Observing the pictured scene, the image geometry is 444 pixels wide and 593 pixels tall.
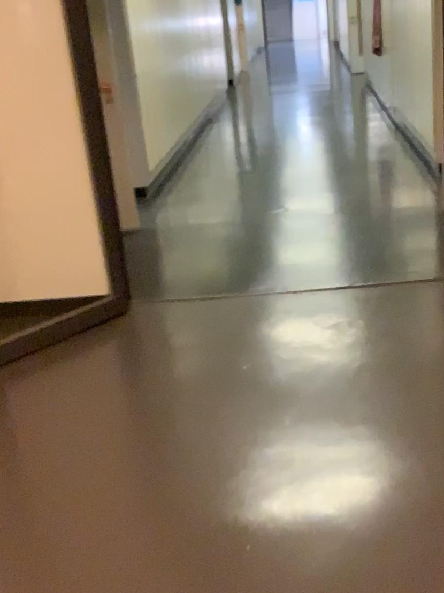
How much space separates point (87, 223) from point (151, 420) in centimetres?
143

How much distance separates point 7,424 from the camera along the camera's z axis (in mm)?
3344

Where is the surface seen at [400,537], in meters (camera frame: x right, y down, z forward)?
(0.50, 0.67, 2.39)

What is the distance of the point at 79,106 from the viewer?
4.14m

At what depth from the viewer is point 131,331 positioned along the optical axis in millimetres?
4146

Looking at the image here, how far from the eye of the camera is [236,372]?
3598 mm

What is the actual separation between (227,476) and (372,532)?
57 centimetres

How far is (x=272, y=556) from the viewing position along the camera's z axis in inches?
93.6

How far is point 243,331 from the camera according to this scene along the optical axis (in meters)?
4.01

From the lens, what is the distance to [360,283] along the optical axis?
14.7 feet

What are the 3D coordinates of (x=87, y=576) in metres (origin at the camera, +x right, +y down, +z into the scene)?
(-0.37, 0.77, 2.39)

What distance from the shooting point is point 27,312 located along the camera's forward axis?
14.6ft

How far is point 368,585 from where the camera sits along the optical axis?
2.22 m

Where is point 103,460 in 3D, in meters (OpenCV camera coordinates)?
(-0.41, 0.56, 3.00)
